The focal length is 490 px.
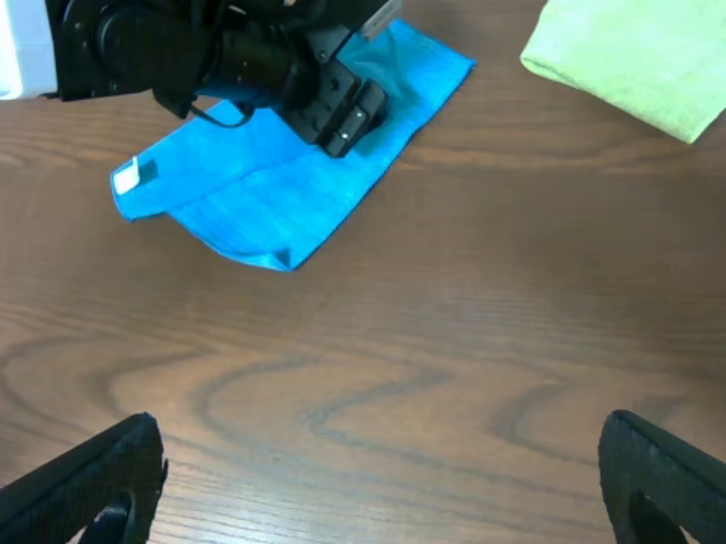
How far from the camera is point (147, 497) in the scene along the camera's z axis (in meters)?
0.093

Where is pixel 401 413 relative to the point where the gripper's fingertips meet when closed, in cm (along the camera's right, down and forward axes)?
(2.7, 7.0, 26.7)

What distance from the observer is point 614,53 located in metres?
0.423

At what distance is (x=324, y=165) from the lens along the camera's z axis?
0.456 m

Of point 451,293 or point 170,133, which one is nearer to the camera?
point 451,293

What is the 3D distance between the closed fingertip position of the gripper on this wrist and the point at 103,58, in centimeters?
22.4

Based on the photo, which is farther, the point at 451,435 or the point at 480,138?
the point at 480,138

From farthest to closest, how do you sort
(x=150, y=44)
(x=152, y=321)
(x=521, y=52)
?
1. (x=521, y=52)
2. (x=152, y=321)
3. (x=150, y=44)

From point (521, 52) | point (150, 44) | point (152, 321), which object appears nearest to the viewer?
point (150, 44)

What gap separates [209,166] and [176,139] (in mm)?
48

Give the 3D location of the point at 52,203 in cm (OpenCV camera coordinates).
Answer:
(-32.1, -7.1, 51.0)

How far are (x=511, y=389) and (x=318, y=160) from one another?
0.263 m

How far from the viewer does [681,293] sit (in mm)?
354

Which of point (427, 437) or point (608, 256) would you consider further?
point (608, 256)

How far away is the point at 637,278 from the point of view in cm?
36.4

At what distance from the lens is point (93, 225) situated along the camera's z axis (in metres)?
0.488

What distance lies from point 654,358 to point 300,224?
0.297m

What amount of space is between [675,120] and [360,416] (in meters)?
0.344

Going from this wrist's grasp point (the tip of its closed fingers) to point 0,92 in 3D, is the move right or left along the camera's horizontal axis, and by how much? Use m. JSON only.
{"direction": "left", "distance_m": 0.159}

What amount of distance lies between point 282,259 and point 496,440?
0.225 meters

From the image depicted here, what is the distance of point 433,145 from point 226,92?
202 millimetres

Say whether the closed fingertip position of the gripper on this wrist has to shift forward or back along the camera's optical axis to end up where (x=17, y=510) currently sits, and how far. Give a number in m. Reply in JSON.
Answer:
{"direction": "back", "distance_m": 0.031}

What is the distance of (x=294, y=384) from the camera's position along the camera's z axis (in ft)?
1.268

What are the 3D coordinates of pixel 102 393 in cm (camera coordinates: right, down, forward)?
(-21.9, 10.2, 41.6)

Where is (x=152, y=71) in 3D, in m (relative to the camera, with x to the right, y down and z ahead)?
(-0.107, -0.102, 0.249)

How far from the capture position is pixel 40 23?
208mm

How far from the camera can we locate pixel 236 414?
38.7 centimetres
